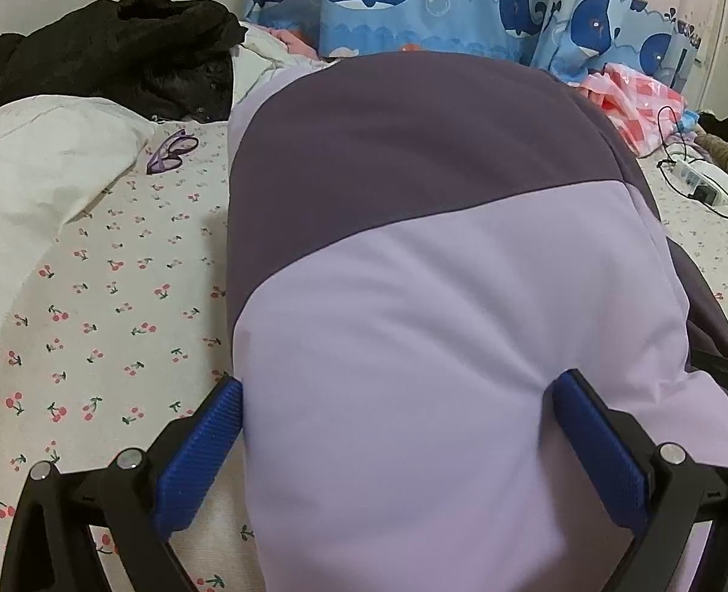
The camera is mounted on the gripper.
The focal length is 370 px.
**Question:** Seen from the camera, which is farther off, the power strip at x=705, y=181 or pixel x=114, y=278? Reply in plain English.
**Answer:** I'd go with the power strip at x=705, y=181.

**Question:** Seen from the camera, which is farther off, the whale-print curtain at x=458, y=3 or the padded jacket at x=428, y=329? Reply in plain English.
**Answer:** I'd go with the whale-print curtain.

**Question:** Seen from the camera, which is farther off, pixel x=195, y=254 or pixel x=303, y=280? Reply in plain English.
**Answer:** I'd go with pixel x=195, y=254.

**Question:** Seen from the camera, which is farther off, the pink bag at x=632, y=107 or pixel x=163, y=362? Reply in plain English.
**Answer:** I'd go with the pink bag at x=632, y=107.

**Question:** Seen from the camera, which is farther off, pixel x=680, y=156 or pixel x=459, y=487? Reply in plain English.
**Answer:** I'd go with pixel x=680, y=156.

